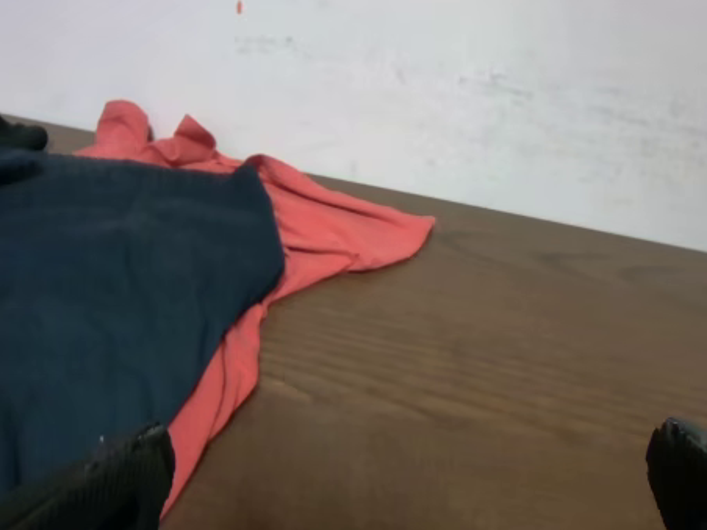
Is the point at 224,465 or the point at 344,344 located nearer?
the point at 224,465

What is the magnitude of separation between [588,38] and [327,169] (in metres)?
0.321

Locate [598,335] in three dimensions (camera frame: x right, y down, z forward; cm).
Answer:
(21.2, 6.1, 41.8)

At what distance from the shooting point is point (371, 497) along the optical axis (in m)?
0.267

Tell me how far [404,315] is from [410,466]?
5.59 inches

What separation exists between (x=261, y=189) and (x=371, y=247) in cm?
11.6

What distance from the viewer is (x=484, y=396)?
1.114 ft

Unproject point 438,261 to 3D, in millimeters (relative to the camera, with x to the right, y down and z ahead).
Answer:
(83, -3, 485)

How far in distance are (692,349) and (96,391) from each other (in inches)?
17.86

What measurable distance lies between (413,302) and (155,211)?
223 mm

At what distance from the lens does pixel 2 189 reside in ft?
1.411

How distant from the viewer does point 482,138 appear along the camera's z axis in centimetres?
57.2

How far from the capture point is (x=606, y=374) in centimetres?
37.4

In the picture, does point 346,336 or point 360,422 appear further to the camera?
point 346,336

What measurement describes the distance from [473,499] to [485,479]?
0.016 metres

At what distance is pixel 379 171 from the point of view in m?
0.608

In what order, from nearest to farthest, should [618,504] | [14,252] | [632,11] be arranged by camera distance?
[618,504]
[14,252]
[632,11]

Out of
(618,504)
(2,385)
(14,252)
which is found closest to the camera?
(2,385)

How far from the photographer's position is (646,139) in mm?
546

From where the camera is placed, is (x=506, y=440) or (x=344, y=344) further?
(x=344, y=344)

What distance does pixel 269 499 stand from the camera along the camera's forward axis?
261 millimetres

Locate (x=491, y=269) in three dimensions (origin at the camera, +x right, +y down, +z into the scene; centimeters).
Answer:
(13.6, 0.5, 48.7)

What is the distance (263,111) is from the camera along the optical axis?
591 mm
